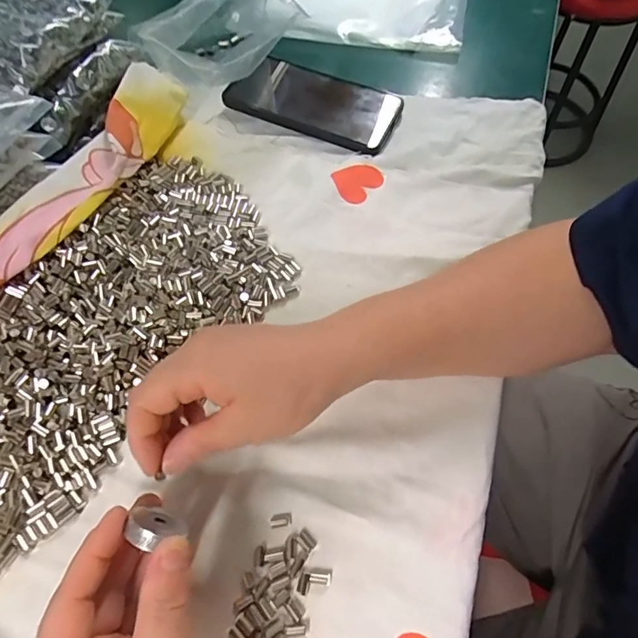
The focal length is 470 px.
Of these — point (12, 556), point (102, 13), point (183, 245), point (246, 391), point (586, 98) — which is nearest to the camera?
point (246, 391)

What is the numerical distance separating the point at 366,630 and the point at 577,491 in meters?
0.281

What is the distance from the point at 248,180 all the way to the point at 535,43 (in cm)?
36.6

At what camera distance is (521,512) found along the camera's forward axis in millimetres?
450

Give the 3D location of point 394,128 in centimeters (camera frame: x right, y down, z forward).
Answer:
(7.2, -18.0, 44.2)

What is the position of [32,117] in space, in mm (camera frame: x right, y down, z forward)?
(-204, -144, 334)

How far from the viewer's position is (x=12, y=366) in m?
0.305

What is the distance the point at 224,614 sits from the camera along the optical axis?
0.820ft

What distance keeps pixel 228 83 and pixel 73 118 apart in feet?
0.466

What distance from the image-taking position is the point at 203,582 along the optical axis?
0.258m

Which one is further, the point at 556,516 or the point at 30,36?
the point at 556,516

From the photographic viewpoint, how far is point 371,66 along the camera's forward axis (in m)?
0.497

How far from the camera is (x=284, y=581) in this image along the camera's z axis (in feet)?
0.841

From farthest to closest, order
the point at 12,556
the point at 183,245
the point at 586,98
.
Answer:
the point at 586,98, the point at 183,245, the point at 12,556

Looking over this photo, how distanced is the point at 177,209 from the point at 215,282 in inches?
3.30

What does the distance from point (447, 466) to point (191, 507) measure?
0.514ft

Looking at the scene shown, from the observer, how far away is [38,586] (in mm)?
262

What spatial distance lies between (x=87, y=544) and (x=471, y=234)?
32.8cm

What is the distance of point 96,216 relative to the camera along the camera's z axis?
36.0 centimetres

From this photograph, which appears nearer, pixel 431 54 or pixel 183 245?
pixel 183 245

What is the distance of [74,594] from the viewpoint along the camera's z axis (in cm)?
19.8

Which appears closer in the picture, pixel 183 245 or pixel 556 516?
pixel 183 245

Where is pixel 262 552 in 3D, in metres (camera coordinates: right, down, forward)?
(-0.032, 0.132, 0.265)
